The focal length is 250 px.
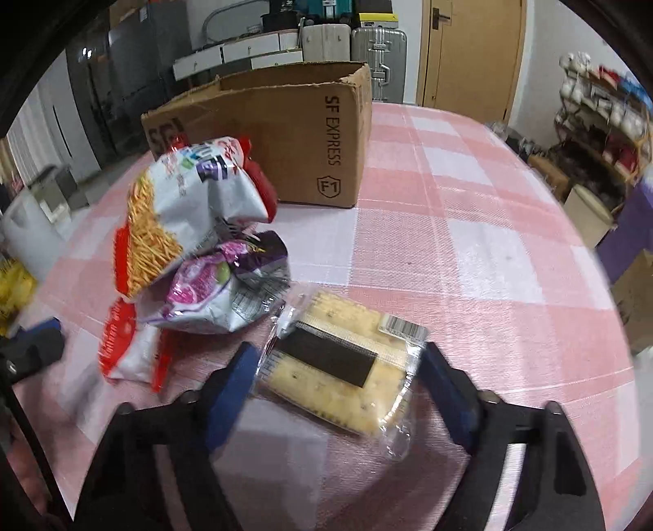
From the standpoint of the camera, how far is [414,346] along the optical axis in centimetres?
10.9

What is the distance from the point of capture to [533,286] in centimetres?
14.4

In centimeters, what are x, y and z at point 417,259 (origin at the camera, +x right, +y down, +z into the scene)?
(5.3, -1.6, 16.0)

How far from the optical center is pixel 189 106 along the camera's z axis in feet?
0.42

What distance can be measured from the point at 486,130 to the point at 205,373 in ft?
1.79

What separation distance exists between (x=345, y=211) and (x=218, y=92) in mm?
256

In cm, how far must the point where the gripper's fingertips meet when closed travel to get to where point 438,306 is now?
6.4

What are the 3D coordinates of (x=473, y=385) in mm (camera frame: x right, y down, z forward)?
(49, 37, 76)

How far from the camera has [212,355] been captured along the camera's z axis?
0.406ft

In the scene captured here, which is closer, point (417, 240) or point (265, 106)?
point (265, 106)

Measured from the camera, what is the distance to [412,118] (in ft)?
1.13

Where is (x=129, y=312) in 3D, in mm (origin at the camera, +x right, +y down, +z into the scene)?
(-128, 18, 114)

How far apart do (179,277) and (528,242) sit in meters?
0.25

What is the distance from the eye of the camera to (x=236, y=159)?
0.11 metres

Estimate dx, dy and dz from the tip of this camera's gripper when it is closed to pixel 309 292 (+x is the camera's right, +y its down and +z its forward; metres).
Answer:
(-0.018, -0.031, 0.018)

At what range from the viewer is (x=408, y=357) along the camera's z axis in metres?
0.11

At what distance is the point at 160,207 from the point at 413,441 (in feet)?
0.52

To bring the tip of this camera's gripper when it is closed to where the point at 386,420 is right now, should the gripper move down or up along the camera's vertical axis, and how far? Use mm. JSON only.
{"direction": "down", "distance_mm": 20}

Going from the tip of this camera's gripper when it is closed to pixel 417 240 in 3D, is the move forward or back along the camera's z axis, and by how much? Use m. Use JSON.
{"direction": "forward", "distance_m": 0.041}

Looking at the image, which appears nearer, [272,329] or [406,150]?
[272,329]

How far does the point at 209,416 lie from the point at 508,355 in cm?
14.9

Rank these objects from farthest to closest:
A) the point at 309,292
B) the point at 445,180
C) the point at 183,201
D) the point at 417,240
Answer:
the point at 445,180 → the point at 417,240 → the point at 309,292 → the point at 183,201

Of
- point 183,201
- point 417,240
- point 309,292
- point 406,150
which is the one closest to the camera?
point 183,201

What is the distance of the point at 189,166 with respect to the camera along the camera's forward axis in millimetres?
95

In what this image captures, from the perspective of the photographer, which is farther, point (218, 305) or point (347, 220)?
point (347, 220)

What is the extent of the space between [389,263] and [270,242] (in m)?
0.08

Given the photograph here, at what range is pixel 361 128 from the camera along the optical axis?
159mm
